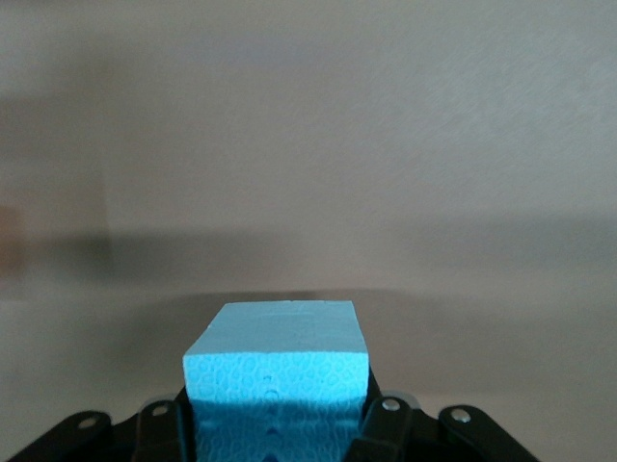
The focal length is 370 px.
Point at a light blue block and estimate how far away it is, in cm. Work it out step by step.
Pixel: (277, 370)
Edges: (185, 381), (367, 381)
Size in the image = 367 - 185 = 182 px
Actual size ~ 6.1 cm
Distance = focal length * actual size / size in the image = 370 * 6.1 / 182 = 12.4 cm
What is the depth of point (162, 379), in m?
0.249
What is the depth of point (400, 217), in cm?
22.2
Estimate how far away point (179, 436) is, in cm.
9.6
